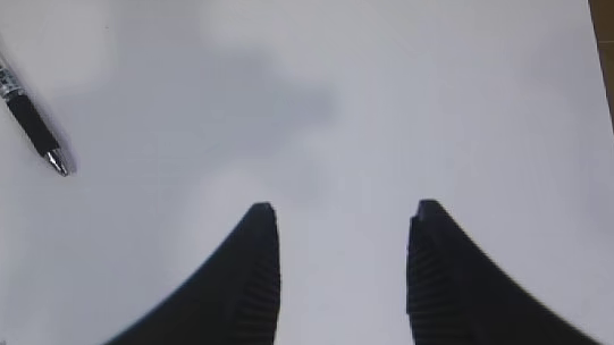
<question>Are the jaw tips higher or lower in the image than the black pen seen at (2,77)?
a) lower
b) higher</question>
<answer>a</answer>
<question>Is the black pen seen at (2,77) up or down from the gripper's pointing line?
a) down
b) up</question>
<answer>a</answer>
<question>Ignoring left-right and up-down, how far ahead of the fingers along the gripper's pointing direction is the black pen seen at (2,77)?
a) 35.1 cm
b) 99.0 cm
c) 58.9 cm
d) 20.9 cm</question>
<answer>d</answer>
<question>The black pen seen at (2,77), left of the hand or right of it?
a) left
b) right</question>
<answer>a</answer>
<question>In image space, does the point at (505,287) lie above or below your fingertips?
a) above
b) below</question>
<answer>b</answer>
